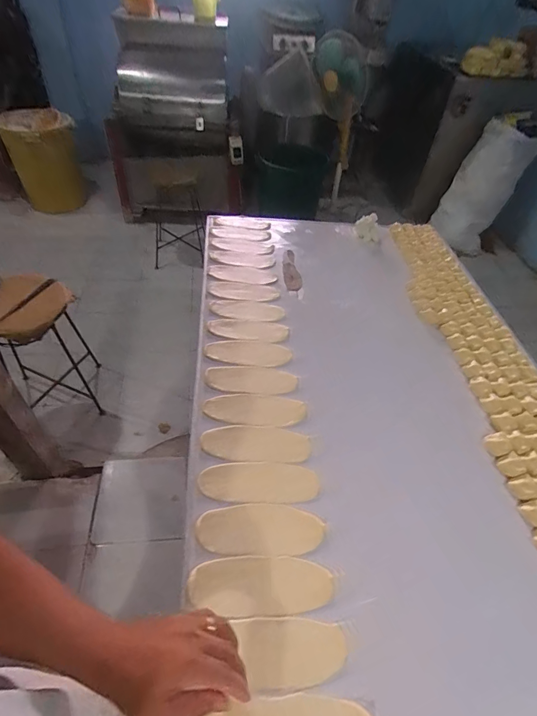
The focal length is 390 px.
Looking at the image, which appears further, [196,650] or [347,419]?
[347,419]

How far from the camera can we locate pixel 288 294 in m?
1.015

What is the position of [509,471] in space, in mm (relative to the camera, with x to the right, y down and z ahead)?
(434, 204, 694)

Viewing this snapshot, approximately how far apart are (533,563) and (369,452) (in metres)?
0.292

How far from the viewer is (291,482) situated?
64.6 cm

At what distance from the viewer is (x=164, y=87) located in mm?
2237

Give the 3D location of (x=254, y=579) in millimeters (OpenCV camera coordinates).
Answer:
(-19, 309, 539)

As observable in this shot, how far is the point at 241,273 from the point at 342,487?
0.637 m

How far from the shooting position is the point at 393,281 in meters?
1.052

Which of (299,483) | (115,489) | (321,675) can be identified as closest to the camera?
(321,675)

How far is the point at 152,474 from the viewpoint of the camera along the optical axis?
4.803 feet

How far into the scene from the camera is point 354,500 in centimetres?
64.0

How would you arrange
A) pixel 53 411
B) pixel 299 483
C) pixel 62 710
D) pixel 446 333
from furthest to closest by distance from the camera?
pixel 53 411 > pixel 446 333 > pixel 299 483 > pixel 62 710

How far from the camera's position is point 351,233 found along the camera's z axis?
125.7 centimetres

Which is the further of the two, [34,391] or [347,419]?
[34,391]

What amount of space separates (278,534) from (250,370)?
33.8cm

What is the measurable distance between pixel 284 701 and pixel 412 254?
1096 millimetres

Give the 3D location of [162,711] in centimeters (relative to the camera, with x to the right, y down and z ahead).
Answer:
(-9.7, 32.5, 35.4)

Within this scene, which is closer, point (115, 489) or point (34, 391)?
point (115, 489)

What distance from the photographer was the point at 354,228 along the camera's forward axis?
1.272m

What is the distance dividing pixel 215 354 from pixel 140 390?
1.048m

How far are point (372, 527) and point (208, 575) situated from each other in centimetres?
26.6

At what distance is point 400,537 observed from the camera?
0.629 m
